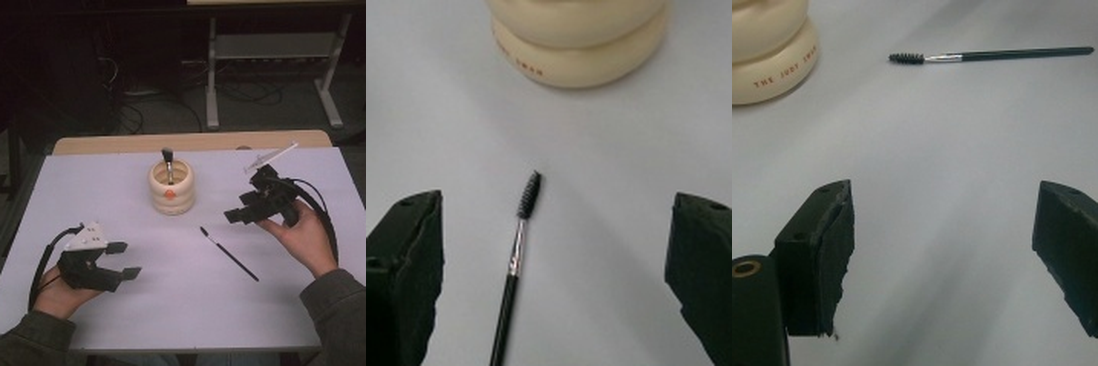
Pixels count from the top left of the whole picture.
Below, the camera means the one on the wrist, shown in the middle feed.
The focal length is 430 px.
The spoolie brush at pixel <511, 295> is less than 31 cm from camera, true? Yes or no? yes
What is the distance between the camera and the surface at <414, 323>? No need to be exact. approximately 7 cm
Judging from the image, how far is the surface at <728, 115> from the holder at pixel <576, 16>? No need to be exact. approximately 10 cm
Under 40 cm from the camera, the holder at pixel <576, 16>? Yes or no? yes
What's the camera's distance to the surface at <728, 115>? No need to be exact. approximately 24 cm
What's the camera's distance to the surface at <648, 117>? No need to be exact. approximately 24 cm
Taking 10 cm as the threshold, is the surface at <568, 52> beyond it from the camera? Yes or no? yes
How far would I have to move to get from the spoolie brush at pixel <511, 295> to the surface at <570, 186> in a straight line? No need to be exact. approximately 6 cm
